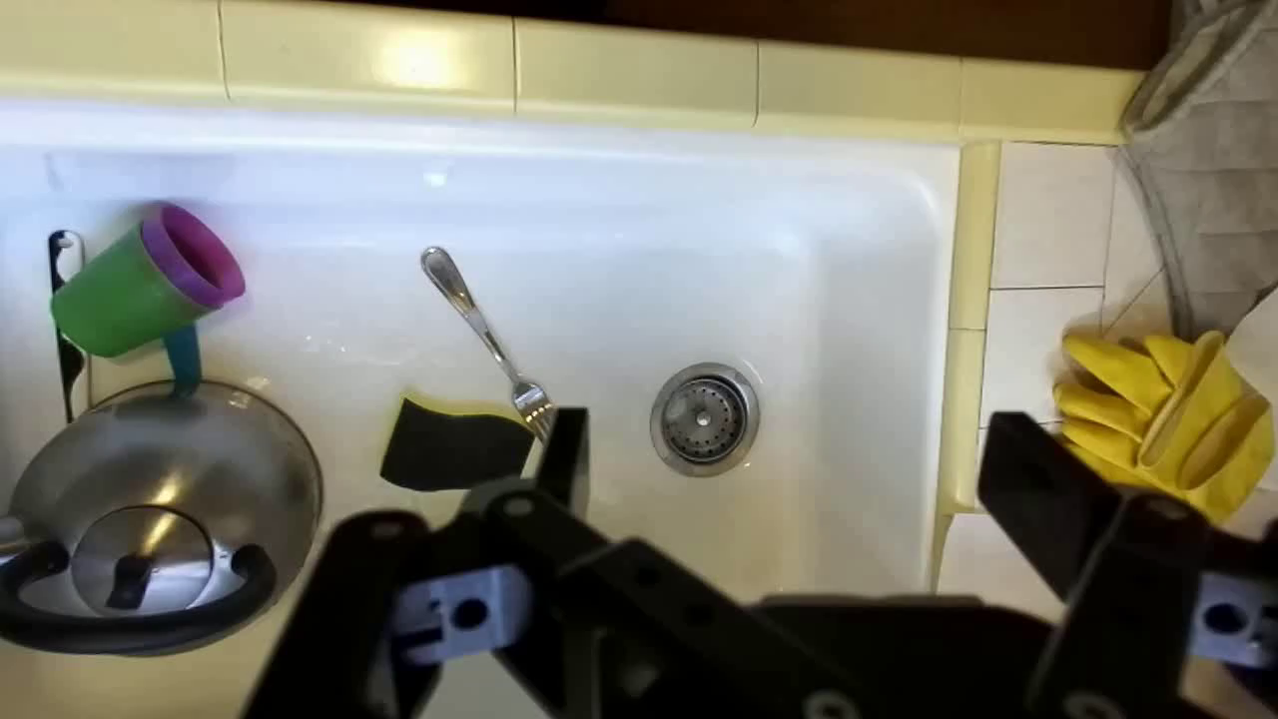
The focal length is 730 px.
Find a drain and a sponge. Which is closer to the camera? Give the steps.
Drain: at (704, 417), depth ~ 71.0 cm
Sponge: at (455, 446), depth ~ 64.2 cm
Compare the depths: 64.2 < 71.0
Answer: sponge
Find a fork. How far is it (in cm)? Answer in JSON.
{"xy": [478, 326], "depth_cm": 62.9}
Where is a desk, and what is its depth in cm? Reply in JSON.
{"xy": [631, 84], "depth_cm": 45.0}
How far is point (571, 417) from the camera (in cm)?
14.7
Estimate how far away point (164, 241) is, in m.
0.493
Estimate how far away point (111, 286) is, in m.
0.496
